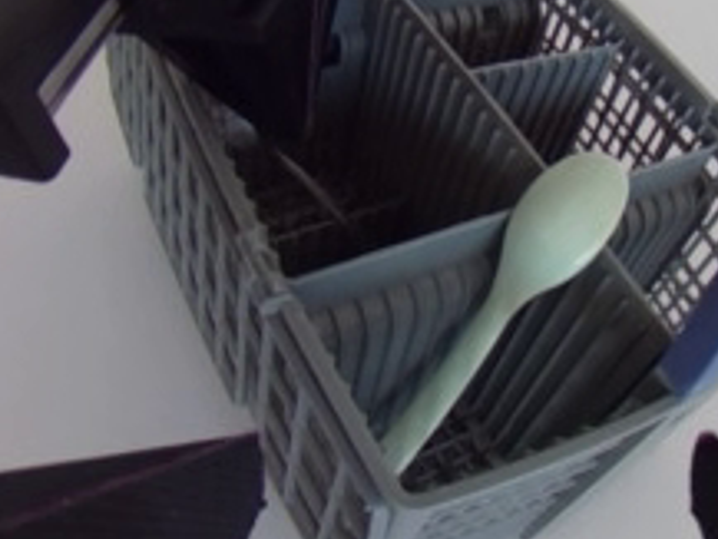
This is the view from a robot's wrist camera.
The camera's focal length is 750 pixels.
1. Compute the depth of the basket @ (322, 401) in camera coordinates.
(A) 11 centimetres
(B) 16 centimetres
B
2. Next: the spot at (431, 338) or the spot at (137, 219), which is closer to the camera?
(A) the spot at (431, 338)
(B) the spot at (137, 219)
A
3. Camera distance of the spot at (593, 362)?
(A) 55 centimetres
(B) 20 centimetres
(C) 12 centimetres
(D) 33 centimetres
B
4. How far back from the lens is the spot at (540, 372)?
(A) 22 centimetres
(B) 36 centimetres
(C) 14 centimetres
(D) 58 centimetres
A
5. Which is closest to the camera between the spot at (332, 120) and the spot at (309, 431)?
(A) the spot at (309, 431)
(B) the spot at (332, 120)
A
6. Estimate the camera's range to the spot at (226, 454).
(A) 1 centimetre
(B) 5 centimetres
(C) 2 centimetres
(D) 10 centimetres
D
